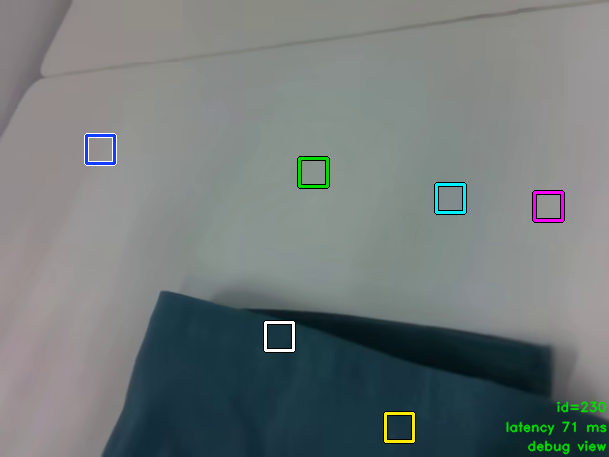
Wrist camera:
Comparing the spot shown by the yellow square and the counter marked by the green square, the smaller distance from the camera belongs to the spot shown by the yellow square.
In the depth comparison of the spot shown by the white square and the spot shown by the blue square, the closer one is the spot shown by the white square.
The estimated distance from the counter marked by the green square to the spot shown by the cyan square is 10 cm.
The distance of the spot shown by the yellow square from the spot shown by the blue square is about 42 cm.
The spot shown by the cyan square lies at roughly 32 cm from the camera.
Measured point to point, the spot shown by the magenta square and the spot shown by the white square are 16 cm apart.
